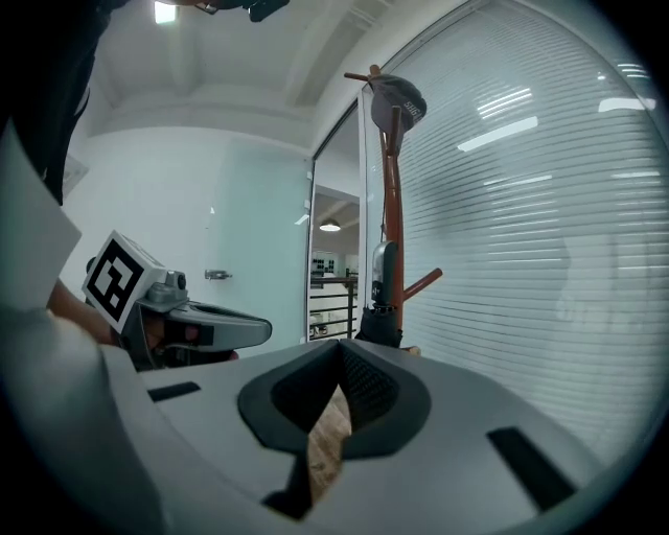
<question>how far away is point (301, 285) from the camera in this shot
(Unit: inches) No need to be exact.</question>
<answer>That's 61 in.</answer>
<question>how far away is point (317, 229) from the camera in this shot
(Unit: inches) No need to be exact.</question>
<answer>That's 148 in.</answer>
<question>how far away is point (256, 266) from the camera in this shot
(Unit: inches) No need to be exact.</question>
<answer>That's 52 in.</answer>
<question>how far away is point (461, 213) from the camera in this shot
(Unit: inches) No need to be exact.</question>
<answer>That's 15 in.</answer>
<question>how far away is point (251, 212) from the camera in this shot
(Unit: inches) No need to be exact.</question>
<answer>That's 51 in.</answer>
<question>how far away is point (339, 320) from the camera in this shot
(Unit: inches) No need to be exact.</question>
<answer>That's 87 in.</answer>
